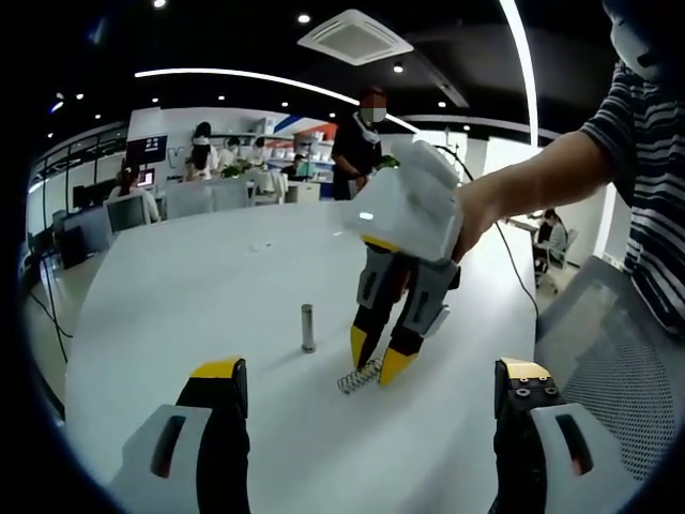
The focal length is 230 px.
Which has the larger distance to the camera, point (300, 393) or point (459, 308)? point (459, 308)
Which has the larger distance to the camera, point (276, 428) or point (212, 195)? point (212, 195)
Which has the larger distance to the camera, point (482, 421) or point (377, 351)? point (377, 351)
